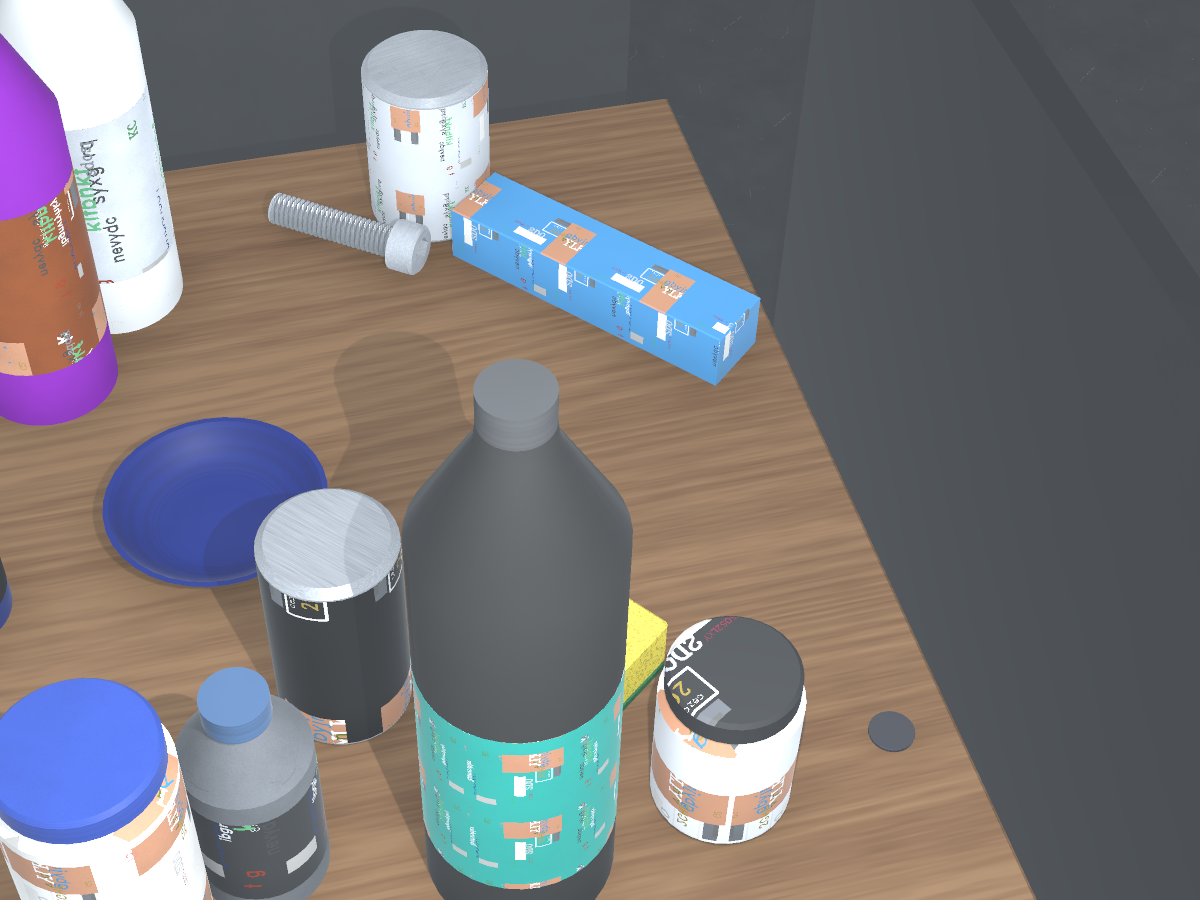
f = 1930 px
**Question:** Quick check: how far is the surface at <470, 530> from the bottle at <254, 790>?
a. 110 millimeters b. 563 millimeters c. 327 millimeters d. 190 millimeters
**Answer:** d. 190 millimeters

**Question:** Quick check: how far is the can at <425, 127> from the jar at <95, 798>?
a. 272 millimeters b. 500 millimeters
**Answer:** b. 500 millimeters

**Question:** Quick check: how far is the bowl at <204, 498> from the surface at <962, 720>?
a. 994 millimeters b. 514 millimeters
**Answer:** b. 514 millimeters

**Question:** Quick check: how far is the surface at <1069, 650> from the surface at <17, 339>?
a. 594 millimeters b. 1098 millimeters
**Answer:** a. 594 millimeters

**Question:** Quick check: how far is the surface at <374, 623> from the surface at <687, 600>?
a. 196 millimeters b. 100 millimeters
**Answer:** a. 196 millimeters

